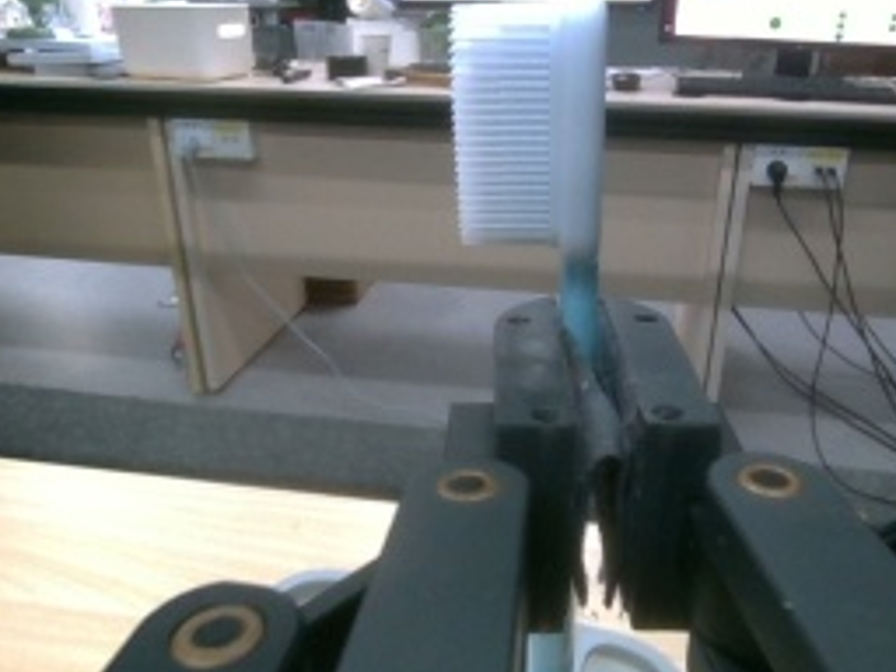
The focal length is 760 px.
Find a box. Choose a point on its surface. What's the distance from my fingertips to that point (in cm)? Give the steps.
Where the fingertips would meet: at (566, 355), depth ≈ 11.2 cm
Box: at (183, 40), depth ≈ 148.3 cm
Ahead = object depth − fingertip depth = 148.3 − 11.2 = 137.1 cm
Right of the fingertips ≈ -64.0 cm
Down from the fingertips ≈ -53.7 cm
Straight-line distance = √(ahead² + right² + down²) = √(137.1² + (-64.0)² + (-53.7)²) = 160.5 cm
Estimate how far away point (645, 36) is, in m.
1.780
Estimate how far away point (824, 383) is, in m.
1.887
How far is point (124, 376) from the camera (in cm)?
191.3
